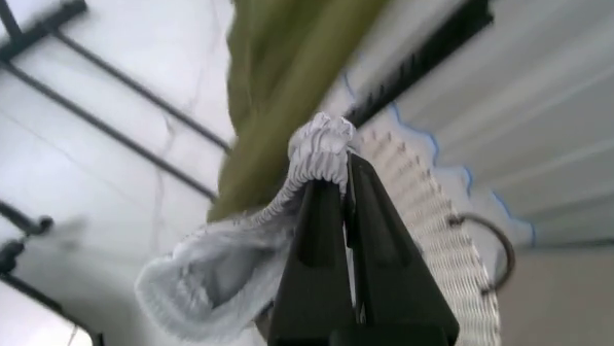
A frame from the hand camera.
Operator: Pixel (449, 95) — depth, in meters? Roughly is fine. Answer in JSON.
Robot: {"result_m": 1.12}
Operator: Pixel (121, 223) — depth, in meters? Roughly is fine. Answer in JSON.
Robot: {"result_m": 0.78}
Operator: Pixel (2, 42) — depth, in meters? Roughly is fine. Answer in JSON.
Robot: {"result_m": 0.78}
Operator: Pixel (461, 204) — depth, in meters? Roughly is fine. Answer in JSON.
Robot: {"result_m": 1.29}
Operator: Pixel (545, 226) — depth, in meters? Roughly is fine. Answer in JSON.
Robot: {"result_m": 1.31}
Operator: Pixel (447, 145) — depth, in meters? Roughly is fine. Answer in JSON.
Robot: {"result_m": 1.26}
